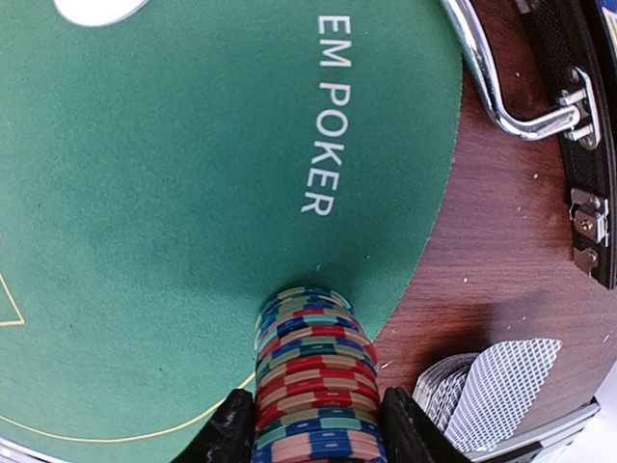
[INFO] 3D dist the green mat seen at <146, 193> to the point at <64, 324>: 3 inches.
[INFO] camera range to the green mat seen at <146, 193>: 4 inches.
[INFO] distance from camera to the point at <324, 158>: 4 inches.
